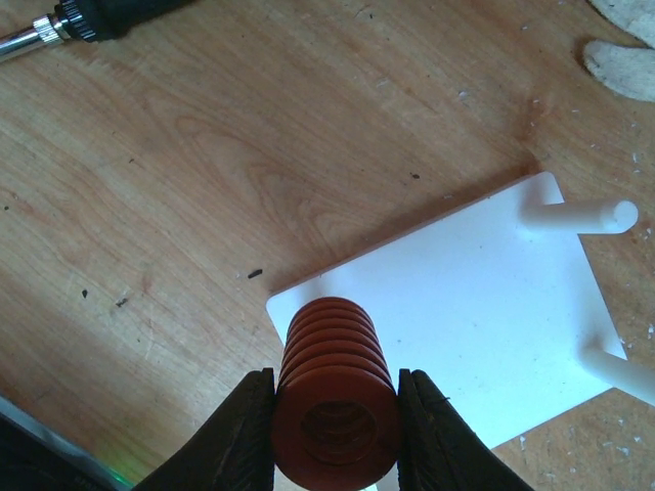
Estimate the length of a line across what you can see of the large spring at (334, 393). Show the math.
Real span ≈ 2.5 cm
Endpoints: (277, 393), (394, 393)
Span in the image = 394 − 277 = 117 px
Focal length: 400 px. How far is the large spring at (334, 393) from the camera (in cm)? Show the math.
Distance = focal length × real span / span in the image = 400 × 2.5 / 117 = 8.5 cm
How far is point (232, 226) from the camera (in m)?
0.20
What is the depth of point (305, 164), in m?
0.21
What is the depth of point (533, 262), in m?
0.21
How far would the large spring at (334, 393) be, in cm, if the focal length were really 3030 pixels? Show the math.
Distance = focal length × real span / span in the image = 3030 × 2.5 / 117 = 64.7 cm
